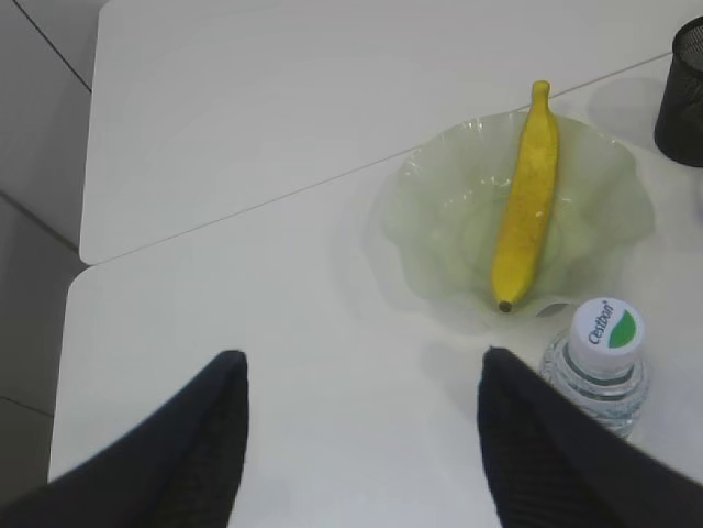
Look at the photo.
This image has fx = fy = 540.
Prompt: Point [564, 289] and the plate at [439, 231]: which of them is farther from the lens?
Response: the plate at [439, 231]

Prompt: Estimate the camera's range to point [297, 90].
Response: 0.704 m

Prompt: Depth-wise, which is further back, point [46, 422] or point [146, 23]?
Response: point [46, 422]

